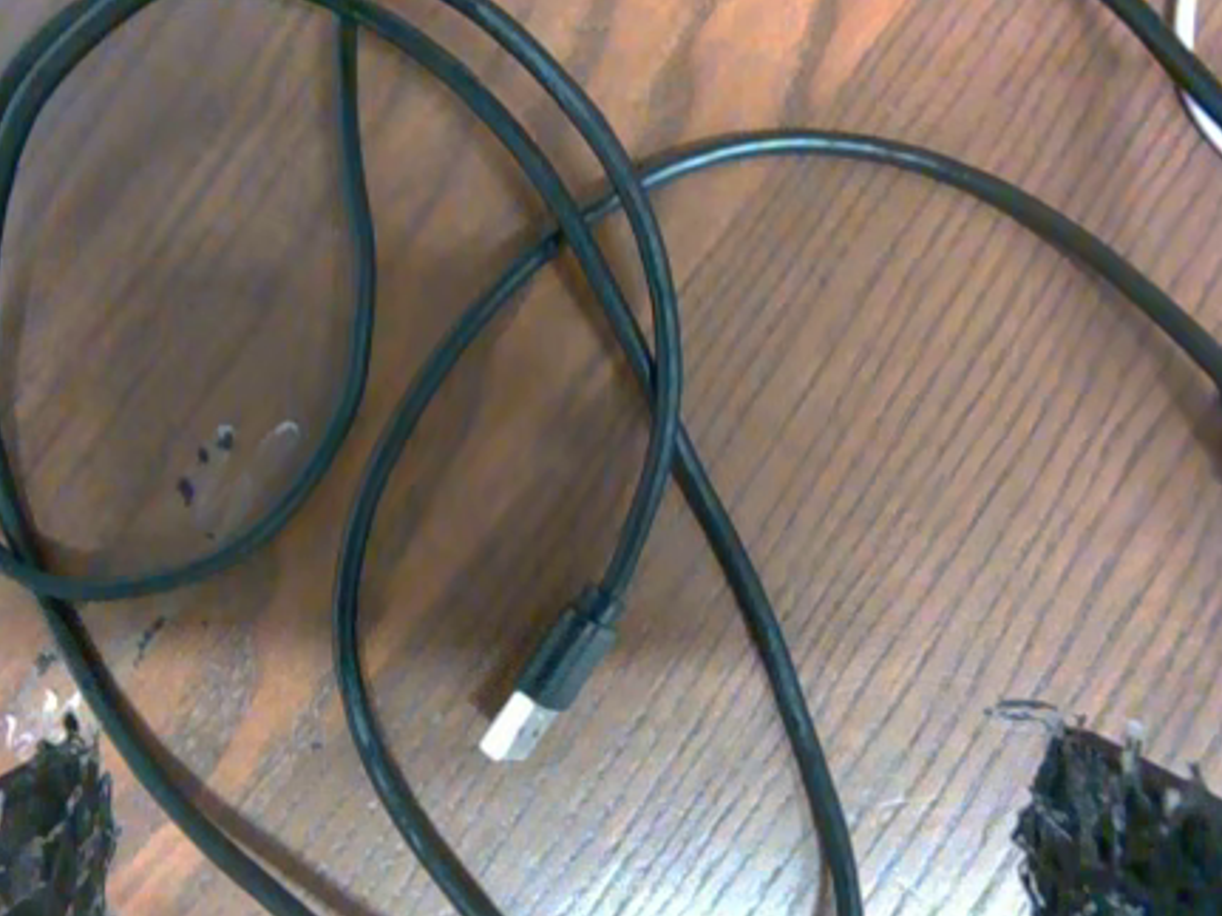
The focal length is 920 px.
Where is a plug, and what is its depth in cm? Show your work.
Position in the image: (579, 636)
Endpoints: (496, 759), (608, 595)
Apparent size = sqrt((608 - 496)^2 + (759 - 595)^2) = 199 px
Actual size: about 3.4 cm
Distance from the camera = focal length * actual size / apparent size = 920 * 3.4 / 199 = 15.7 cm
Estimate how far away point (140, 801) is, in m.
0.172
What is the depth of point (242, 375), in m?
0.181
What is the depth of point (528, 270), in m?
0.179
